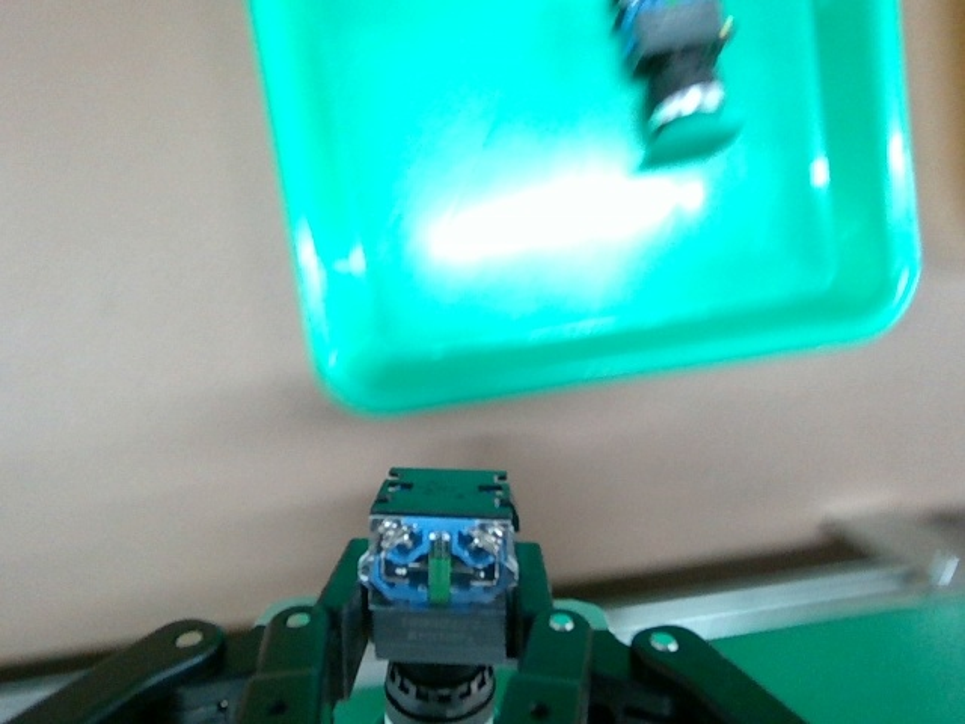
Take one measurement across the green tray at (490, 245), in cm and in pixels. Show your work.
Real size: about 25.3 cm
Edges: (286, 209), (910, 155)
Size in pixels = sqrt((910 - 286)^2 + (209 - 155)^2) = 626 px
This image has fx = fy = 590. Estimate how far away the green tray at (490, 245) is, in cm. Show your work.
Depth = focal length * real size / size in pixels = 590 * 25.3 / 626 = 23.8 cm
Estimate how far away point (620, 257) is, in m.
0.260
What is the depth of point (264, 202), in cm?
26.4
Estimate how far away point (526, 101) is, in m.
0.256
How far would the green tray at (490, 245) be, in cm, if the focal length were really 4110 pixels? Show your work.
Depth = focal length * real size / size in pixels = 4110 * 25.3 / 626 = 166.1 cm
